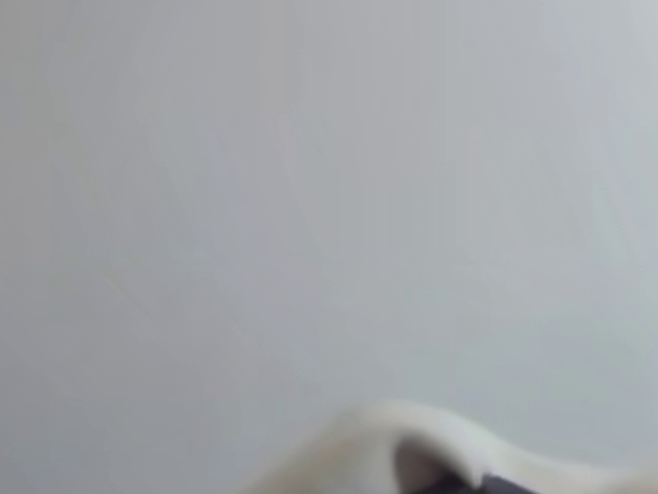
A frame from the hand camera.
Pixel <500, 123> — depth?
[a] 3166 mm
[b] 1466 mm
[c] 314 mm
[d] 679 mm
[d] 679 mm
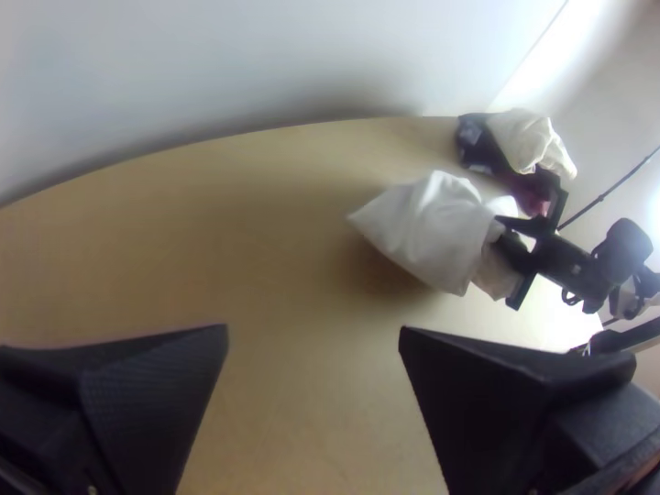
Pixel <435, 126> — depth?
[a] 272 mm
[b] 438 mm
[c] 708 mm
[c] 708 mm
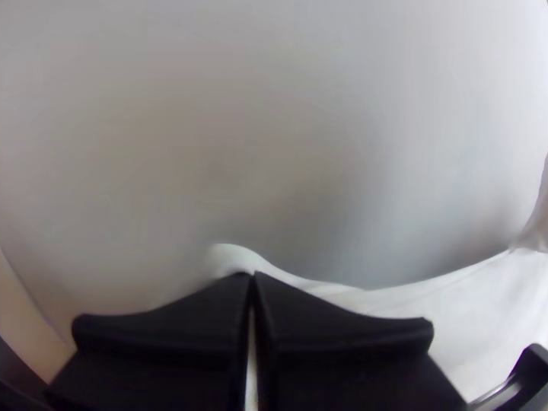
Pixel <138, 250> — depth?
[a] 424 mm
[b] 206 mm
[a] 424 mm
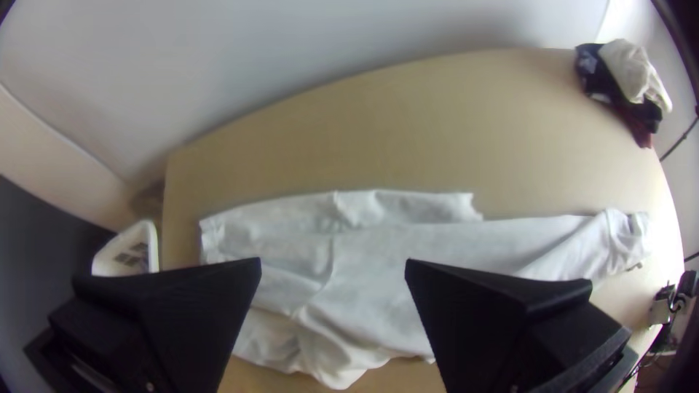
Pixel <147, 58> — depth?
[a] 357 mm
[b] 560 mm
[a] 357 mm
